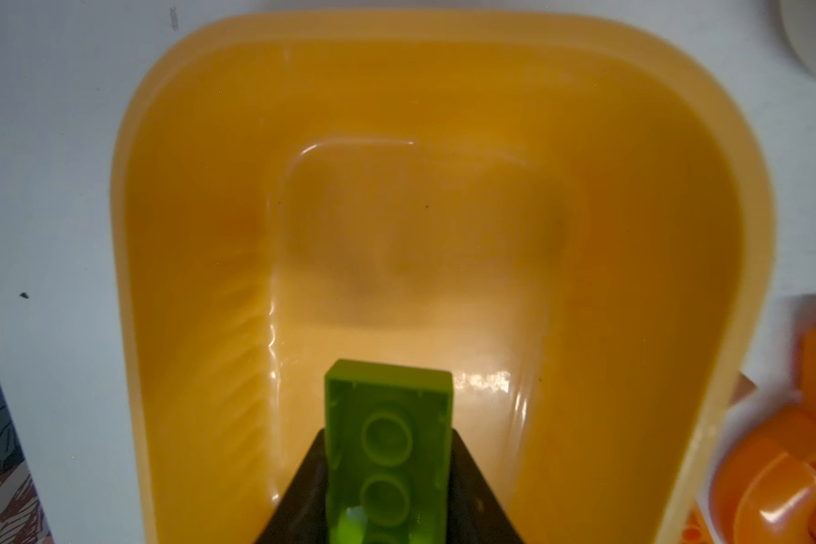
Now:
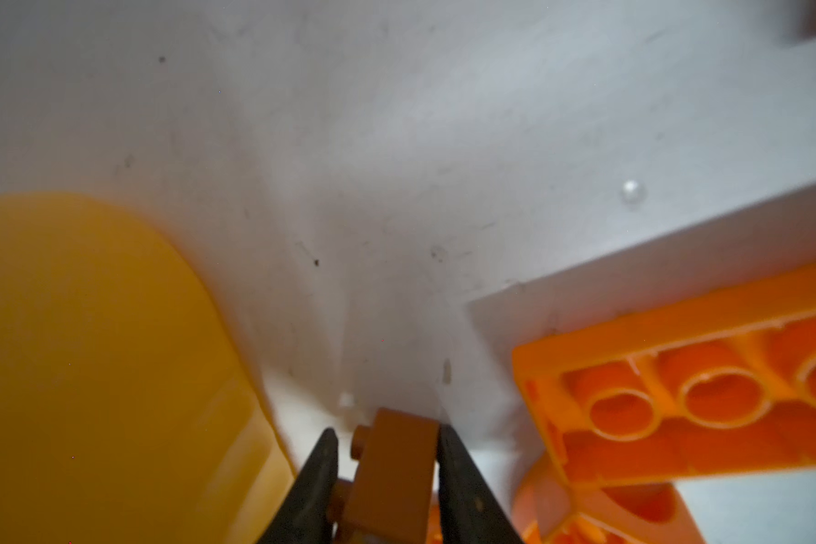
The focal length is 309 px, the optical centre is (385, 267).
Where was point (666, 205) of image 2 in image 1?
out of view
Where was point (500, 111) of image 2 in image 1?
out of view
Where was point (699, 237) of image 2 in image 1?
out of view
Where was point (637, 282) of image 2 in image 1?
out of view
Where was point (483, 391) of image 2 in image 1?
[751, 361]
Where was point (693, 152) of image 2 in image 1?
out of view
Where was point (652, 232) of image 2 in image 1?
out of view
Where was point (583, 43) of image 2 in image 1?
out of view
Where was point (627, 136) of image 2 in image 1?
out of view
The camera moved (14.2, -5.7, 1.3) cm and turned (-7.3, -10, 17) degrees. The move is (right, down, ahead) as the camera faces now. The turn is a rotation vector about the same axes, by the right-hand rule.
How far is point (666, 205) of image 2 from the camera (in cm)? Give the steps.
In image 1: out of view, so can't triangulate
Depth by eye ≈ 5.7 cm
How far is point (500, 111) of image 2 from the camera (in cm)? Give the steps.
In image 1: out of view, so can't triangulate
Depth by eye ≈ 5.9 cm
